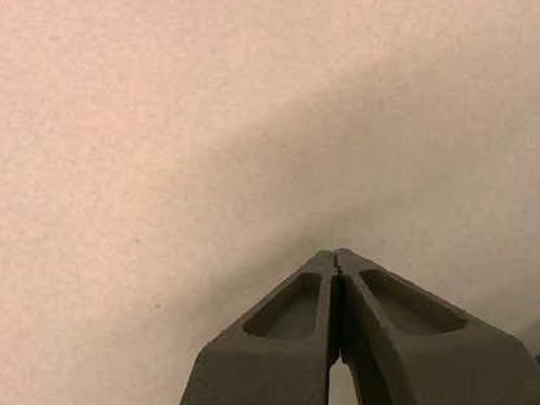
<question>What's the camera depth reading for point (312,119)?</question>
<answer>22.9 cm</answer>
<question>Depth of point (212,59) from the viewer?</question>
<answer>23.4 cm</answer>
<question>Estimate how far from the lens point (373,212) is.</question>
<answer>22.5 cm</answer>
